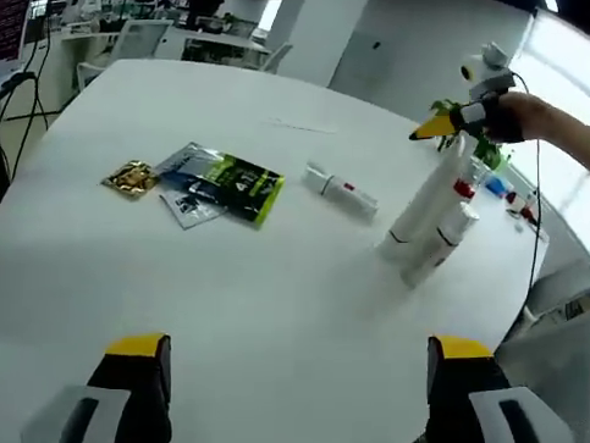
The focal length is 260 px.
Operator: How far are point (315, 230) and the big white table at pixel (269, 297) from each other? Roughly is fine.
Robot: 12 centimeters.
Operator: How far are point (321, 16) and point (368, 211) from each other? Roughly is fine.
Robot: 302 centimeters.
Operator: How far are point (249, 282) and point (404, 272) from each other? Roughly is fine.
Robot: 20 centimeters.
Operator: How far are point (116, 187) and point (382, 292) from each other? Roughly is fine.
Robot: 34 centimeters.
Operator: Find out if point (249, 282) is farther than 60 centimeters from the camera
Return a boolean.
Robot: False
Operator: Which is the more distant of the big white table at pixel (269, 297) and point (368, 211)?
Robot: Point (368, 211).
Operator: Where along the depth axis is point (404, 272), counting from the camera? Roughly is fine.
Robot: 31 centimeters.
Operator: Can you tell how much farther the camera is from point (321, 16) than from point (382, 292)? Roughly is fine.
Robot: 199 centimeters.
